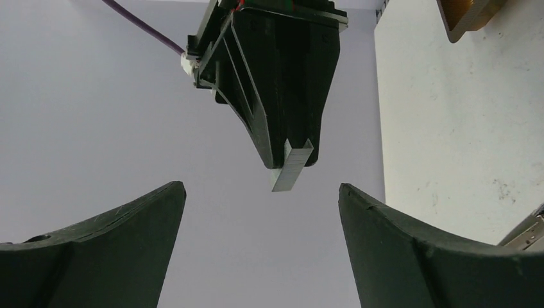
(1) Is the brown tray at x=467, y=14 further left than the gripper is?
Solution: No.
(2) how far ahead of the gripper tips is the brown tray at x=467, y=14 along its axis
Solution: 10.3 inches.
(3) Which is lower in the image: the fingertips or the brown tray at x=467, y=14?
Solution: The fingertips.
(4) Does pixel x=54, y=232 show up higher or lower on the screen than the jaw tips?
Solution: Lower.
